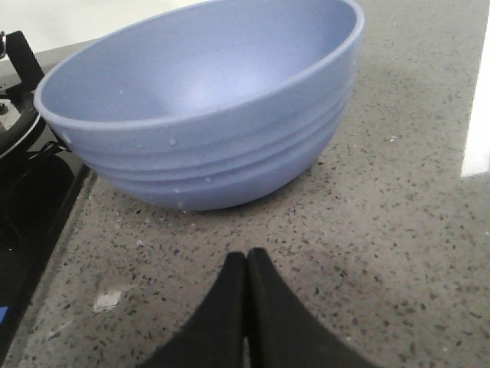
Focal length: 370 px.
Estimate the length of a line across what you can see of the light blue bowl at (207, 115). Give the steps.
Real size ≈ 12.6 cm
Opposite edges: (34, 105), (345, 105)
Size in the image = 345 - 34 = 311 px
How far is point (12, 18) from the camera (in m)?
0.501
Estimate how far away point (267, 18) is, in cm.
22.8
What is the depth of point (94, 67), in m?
0.210
